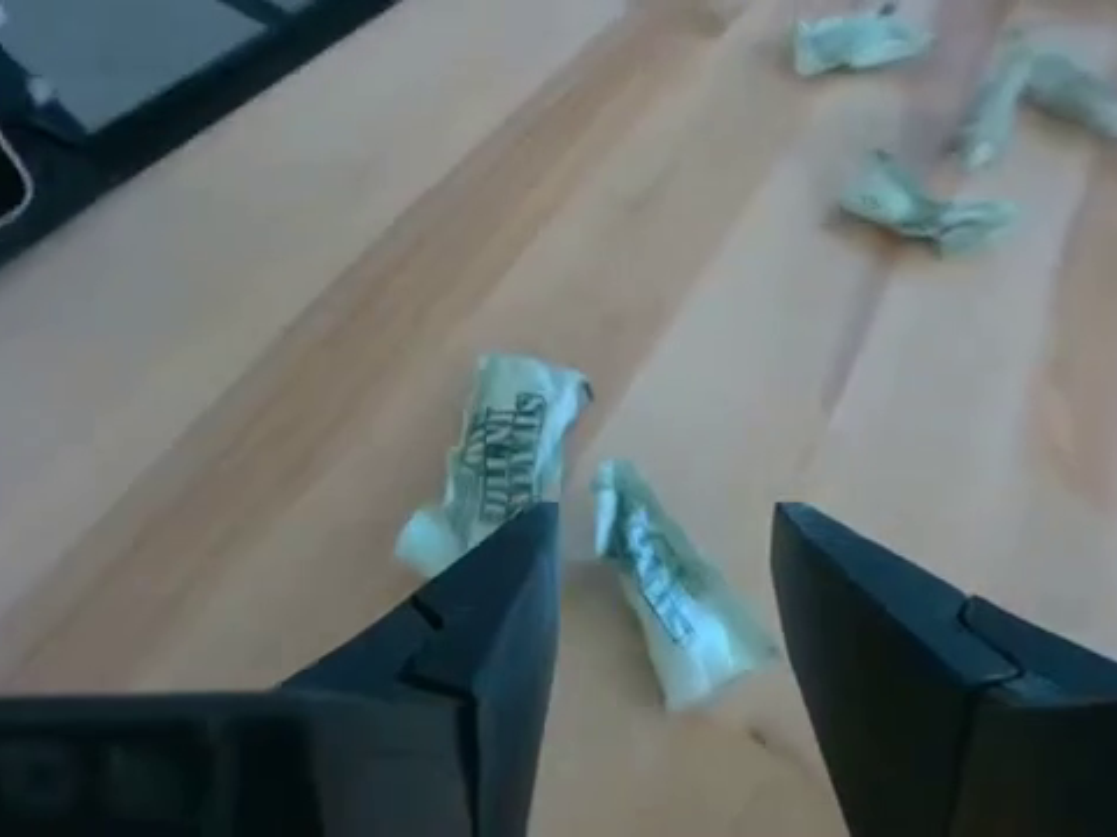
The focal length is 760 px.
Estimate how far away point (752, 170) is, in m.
0.233
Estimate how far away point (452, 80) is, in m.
0.236
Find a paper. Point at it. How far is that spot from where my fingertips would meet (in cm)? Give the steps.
Where the fingertips would meet: at (687, 545), depth: about 10.9 cm
Paper: at (531, 394), depth: about 16.3 cm
Forward = object depth - fingertip depth = 16.3 - 10.9 = 5.4 cm
Right of the fingertips: about -2.8 cm
Down from the fingertips: about -2.3 cm
Straight-line distance = sqrt(forward^2 + right^2 + down^2) = sqrt(5.4^2 + (-2.8)^2 + (-2.3)^2) = 6.5 cm
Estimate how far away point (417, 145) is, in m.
0.217
